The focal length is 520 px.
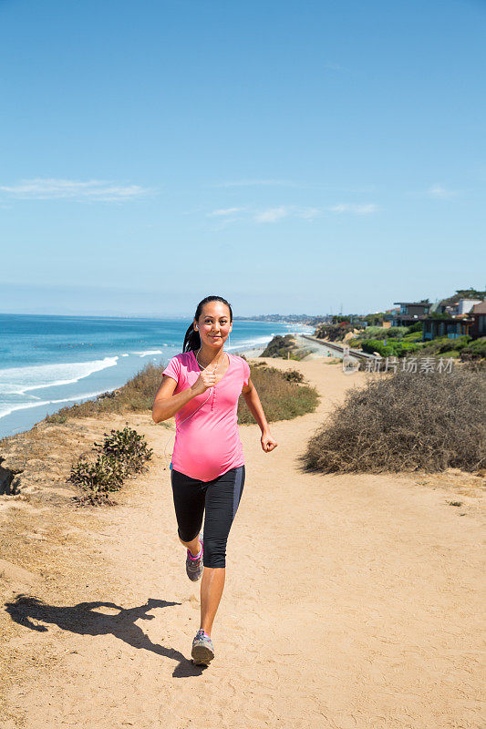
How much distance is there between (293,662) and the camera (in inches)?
133

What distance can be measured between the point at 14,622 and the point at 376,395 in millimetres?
7512

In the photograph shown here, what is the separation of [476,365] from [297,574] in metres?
13.6

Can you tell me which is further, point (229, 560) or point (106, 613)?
point (229, 560)

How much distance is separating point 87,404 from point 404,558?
1037 cm

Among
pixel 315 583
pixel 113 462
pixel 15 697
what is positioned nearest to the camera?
pixel 15 697

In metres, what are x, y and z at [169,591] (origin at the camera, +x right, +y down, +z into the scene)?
(-0.65, 2.00, 4.61)

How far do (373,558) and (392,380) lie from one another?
5482mm

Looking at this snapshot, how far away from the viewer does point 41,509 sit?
21.3ft

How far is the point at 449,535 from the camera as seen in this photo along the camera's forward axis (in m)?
6.06

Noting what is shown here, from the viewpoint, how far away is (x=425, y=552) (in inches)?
223

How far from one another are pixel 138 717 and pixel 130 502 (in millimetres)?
4782

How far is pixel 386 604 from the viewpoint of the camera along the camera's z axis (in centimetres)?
442

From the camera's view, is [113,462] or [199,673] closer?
[199,673]

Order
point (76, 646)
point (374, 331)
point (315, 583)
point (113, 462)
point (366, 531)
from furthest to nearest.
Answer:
point (374, 331)
point (113, 462)
point (366, 531)
point (315, 583)
point (76, 646)

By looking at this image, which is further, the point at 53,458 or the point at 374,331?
the point at 374,331

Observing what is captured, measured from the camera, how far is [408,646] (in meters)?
3.58

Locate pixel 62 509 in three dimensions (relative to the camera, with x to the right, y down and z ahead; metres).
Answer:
(-2.28, 1.84, 6.62)

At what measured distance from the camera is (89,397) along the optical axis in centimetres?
2245

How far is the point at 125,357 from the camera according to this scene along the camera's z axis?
5078 cm

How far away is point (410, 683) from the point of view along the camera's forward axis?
3080 millimetres

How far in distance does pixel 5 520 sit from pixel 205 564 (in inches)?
145

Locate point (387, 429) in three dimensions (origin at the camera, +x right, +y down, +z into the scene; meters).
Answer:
(2.48, 1.11, 8.97)
